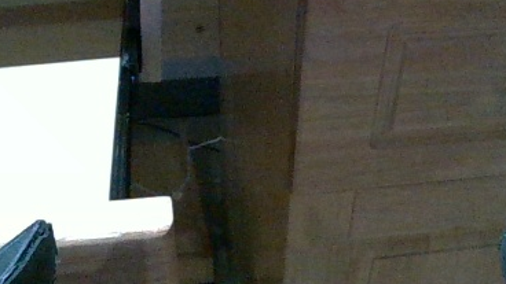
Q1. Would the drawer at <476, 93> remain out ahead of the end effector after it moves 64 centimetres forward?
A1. no

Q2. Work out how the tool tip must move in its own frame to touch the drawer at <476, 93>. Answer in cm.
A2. Go 18.5 centimetres to the right, 12.7 centimetres down and 30.6 centimetres forward.

